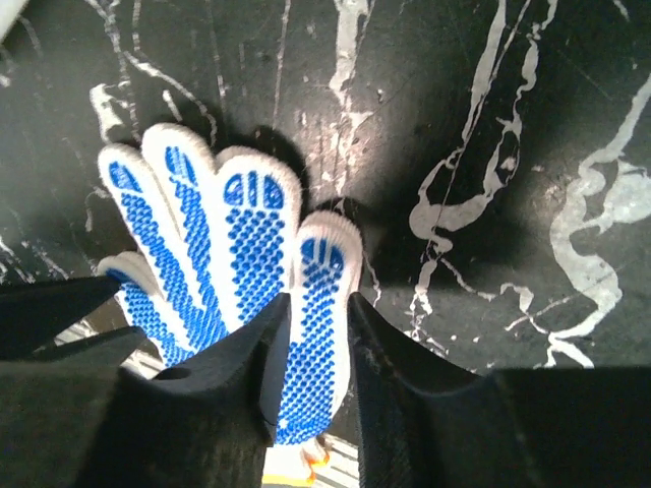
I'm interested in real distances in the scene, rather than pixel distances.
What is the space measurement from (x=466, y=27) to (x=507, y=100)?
0.020 meters

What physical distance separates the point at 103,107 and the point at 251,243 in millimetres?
81

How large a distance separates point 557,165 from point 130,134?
15.0cm

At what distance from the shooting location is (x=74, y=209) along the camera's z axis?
0.688 ft

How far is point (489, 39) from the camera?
9.0 centimetres

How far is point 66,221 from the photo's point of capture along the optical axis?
22.1 cm

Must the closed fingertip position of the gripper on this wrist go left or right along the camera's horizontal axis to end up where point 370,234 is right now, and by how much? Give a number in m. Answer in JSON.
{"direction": "right", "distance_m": 0.018}

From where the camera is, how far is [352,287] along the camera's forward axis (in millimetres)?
146

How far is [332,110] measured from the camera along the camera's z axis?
0.382 feet

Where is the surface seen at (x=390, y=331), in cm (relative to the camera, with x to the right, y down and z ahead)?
(1.6, 2.1, 10.2)

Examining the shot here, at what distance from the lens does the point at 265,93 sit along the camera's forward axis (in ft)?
0.399

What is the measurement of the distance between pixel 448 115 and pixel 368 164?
2.8cm

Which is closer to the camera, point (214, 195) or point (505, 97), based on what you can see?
point (505, 97)

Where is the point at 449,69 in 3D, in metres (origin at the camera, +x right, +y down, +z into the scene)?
(0.030, -0.044, 0.097)

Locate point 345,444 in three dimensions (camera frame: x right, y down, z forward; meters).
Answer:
(0.012, 0.124, 0.251)

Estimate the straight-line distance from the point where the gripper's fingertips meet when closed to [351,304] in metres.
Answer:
0.020

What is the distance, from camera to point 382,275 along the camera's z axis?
14.8 centimetres

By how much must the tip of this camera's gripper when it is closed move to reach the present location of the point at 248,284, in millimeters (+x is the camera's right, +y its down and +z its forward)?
(-28, -6, 7)

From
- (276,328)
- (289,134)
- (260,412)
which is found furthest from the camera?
(289,134)

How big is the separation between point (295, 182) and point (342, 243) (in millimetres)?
25

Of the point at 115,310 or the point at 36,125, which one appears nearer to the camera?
the point at 36,125

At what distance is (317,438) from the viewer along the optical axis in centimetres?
26.1

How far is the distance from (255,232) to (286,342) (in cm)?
4.0

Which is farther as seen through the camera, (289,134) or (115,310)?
(115,310)

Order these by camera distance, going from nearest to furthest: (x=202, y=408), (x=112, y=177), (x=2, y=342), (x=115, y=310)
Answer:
(x=202, y=408), (x=112, y=177), (x=2, y=342), (x=115, y=310)

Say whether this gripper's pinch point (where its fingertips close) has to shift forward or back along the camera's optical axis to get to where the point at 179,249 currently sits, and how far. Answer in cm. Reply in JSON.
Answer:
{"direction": "forward", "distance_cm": 2.3}

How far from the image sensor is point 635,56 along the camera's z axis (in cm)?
8.2
